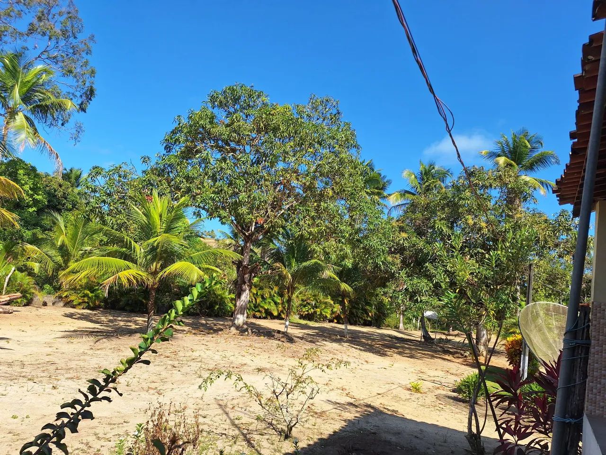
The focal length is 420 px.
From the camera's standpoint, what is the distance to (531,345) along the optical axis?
16.2ft

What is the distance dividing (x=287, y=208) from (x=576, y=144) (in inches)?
480

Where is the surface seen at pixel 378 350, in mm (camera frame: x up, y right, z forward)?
(-5021, 3117, 17125)

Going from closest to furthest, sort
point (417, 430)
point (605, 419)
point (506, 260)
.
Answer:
1. point (605, 419)
2. point (506, 260)
3. point (417, 430)

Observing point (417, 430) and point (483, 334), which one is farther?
point (483, 334)

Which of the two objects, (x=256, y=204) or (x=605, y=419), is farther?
(x=256, y=204)

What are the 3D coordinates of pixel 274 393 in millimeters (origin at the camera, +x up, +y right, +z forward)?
(-2262, -385, 5707)

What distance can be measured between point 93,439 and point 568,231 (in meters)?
16.0

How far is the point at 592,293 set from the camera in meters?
3.24

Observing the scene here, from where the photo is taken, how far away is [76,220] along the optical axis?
1909 cm

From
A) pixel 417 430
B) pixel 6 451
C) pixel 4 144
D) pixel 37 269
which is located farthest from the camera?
pixel 37 269

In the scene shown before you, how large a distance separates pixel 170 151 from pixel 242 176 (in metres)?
3.44

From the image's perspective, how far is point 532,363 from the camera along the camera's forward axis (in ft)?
42.0

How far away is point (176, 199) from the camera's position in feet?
46.3

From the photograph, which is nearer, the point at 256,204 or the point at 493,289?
the point at 493,289

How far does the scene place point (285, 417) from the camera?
609 cm

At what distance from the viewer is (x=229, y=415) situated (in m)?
6.35

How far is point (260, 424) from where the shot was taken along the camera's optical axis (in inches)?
240

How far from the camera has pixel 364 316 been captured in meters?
27.3

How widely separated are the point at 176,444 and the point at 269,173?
35.7 feet

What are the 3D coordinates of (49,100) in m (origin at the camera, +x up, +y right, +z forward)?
(5.52, -11.02, 18.14)

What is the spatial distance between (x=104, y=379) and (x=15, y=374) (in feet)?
25.3

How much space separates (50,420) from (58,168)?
1557 centimetres
